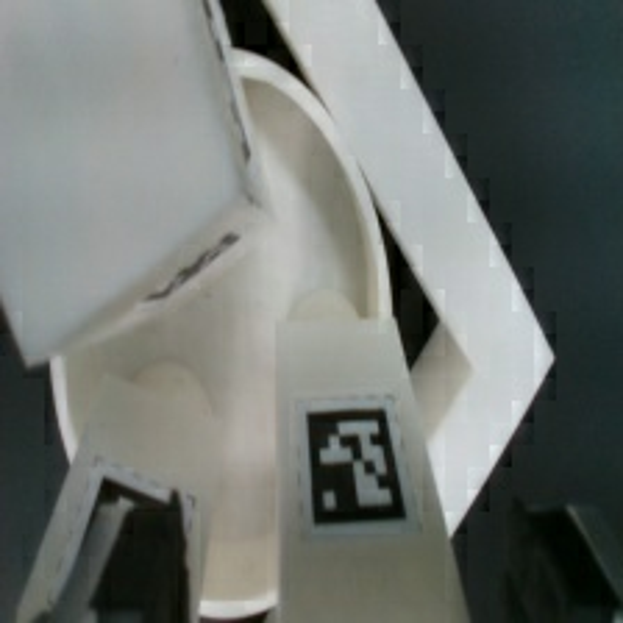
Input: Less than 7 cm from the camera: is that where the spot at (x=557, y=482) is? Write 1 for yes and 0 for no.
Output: 0
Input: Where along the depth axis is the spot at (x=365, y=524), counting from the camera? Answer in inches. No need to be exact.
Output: roughly 4 in
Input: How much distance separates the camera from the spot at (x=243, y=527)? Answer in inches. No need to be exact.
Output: roughly 6 in
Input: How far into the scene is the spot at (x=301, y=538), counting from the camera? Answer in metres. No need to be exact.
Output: roughly 0.09 m
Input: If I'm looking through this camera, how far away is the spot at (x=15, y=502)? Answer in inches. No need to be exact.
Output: roughly 6 in
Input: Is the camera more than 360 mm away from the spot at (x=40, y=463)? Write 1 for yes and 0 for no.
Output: 0
